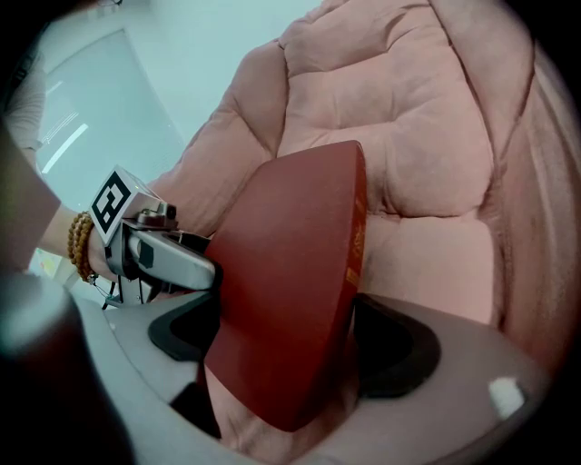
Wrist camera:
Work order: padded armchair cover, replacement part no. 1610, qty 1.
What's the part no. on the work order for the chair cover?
Part no. 1610
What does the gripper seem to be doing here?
It seems to be picking up or placing a flat item on a padded seat.
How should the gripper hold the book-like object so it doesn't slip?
Grip it firmly across its two opposite edges and keep it steady while lifting clear of the padding.
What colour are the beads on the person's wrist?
The beads are a golden brown.
Quick one: depth of the book at pixel (281, 291), in cm? Leave out the unit.
8.5
